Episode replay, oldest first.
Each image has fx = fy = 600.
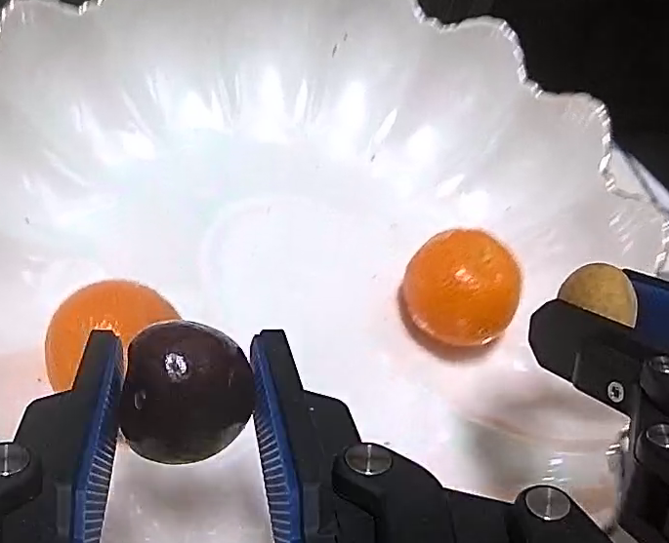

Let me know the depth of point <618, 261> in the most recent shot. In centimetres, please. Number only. 22.3
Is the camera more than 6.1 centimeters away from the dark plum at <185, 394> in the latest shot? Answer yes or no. yes
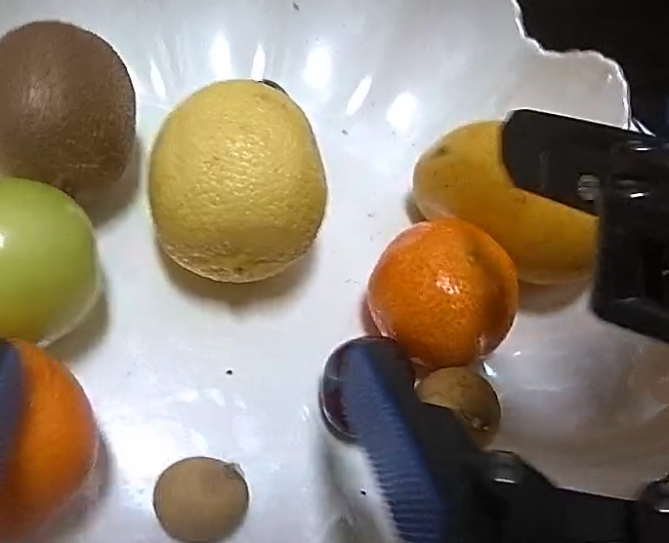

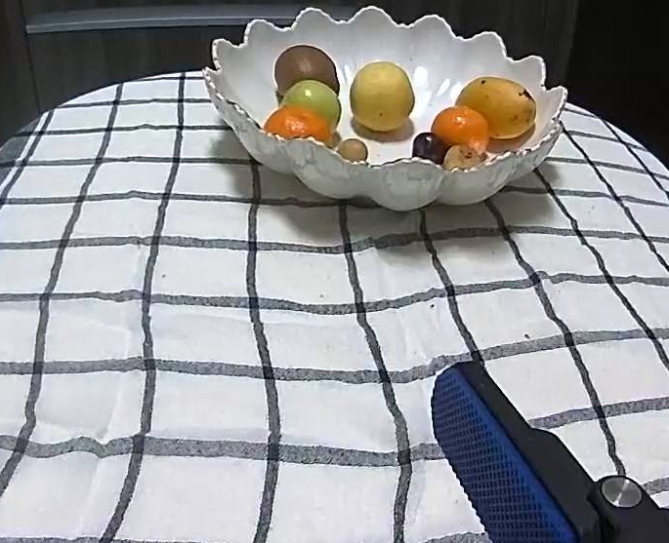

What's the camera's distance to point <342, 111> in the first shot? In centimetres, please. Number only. 29.3
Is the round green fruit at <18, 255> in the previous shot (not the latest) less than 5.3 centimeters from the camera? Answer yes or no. no
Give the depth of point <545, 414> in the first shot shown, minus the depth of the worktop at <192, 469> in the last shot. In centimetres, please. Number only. -4.2
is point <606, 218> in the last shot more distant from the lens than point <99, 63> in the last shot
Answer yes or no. no
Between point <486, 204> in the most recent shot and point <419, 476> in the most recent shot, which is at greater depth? point <486, 204> in the most recent shot
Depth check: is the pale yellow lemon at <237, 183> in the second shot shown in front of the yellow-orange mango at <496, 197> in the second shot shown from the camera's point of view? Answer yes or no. yes
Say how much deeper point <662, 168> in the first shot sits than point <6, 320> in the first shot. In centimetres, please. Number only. 40.8
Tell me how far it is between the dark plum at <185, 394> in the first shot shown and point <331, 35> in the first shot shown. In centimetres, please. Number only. 23.2
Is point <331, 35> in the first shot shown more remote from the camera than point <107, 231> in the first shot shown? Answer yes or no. yes
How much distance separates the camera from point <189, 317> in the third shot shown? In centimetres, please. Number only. 32.1
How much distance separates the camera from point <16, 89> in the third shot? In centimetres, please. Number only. 94.5
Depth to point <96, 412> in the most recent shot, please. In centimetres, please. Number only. 26.4
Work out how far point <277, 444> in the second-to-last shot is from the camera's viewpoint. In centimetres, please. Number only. 16.7
